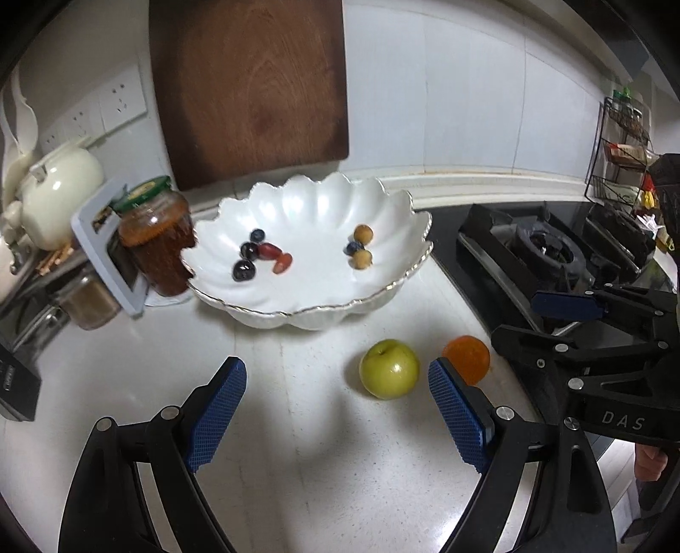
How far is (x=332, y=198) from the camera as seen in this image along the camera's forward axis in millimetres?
386

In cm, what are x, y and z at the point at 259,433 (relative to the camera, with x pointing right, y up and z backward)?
(-6.4, -11.9, -18.5)

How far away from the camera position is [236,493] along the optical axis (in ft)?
0.48

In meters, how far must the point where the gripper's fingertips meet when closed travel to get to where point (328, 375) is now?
0.10

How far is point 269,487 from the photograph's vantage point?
5.99 inches

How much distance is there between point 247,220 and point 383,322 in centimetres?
24.0

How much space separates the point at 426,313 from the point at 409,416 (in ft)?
0.38

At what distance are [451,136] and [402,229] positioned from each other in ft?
0.84

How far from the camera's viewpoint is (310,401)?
0.675 feet

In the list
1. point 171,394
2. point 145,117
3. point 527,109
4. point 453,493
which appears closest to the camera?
point 453,493

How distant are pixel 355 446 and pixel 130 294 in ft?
1.02

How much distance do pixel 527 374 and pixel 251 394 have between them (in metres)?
0.26

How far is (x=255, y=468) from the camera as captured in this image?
0.16m

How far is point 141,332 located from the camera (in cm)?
26.5

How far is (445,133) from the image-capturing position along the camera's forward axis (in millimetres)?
385

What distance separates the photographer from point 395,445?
173mm

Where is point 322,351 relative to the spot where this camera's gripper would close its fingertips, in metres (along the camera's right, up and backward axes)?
(-0.013, -0.024, -0.111)

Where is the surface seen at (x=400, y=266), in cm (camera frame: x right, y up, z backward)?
(6.9, 2.5, -27.7)

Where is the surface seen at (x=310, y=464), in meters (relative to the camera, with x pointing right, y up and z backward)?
(-0.020, -0.134, -0.166)

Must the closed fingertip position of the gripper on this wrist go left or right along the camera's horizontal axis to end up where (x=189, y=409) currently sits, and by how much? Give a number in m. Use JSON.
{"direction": "left", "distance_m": 0.050}

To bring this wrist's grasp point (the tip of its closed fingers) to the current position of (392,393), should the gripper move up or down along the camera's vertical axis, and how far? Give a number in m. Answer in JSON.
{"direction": "down", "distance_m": 0.043}

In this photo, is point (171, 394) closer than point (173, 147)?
Yes

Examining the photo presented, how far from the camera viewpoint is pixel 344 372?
8.83 inches

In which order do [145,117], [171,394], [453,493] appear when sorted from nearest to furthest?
[453,493] < [171,394] < [145,117]

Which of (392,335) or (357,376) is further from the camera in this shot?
(392,335)

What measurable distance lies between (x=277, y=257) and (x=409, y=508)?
301mm

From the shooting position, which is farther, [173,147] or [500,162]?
[500,162]
